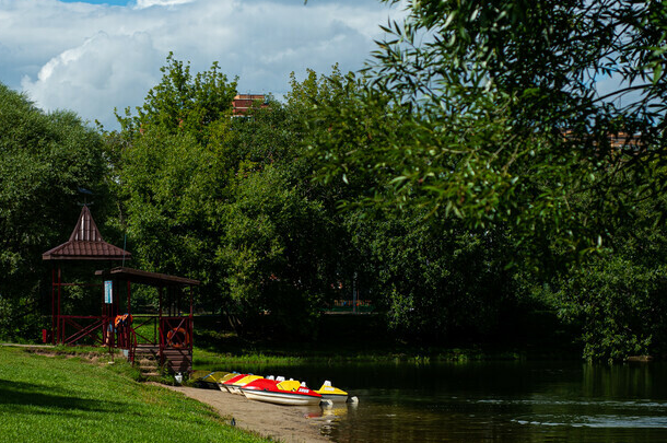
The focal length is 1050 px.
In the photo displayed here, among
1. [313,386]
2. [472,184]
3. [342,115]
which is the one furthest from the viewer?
[313,386]

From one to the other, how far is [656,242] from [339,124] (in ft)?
11.5

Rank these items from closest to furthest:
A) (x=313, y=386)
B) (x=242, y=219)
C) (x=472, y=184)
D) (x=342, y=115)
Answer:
(x=472, y=184), (x=342, y=115), (x=313, y=386), (x=242, y=219)

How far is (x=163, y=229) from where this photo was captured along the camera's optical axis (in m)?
62.2

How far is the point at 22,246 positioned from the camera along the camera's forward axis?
56799mm

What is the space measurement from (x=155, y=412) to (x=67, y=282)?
31.6 m

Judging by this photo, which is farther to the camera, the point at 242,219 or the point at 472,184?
the point at 242,219

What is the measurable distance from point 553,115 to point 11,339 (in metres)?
46.1

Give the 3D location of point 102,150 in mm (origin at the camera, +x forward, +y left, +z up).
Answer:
(69436, 15519, 4791)

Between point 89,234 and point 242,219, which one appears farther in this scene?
point 242,219

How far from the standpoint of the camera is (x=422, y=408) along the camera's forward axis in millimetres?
38272

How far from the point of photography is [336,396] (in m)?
39.6

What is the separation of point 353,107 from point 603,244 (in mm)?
2611

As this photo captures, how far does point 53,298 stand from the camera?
5453 centimetres

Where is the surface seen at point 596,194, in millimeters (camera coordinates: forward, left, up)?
(9850, -2368, 237)

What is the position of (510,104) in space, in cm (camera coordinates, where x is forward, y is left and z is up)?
(951, -154, 102)

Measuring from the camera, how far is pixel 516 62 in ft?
31.4

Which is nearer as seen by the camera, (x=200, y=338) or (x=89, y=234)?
(x=89, y=234)

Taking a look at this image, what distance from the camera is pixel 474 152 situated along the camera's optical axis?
8.83m

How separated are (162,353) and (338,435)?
1392 centimetres

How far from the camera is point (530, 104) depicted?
9461mm

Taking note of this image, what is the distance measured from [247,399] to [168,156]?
30.0 metres

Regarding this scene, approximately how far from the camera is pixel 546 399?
140 feet
